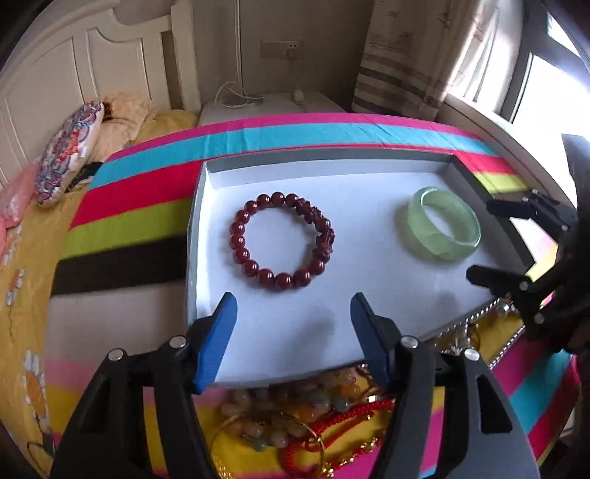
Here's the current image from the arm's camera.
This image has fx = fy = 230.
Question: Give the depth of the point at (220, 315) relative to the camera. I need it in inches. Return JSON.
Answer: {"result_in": 3.7}

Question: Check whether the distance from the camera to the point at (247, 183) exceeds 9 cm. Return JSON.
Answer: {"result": true}

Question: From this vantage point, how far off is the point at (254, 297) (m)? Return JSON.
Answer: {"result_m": 0.137}

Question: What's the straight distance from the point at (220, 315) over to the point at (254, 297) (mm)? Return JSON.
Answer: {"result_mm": 45}

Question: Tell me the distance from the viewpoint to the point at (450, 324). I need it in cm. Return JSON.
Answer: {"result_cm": 12.0}

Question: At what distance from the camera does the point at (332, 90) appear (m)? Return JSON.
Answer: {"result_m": 0.882}

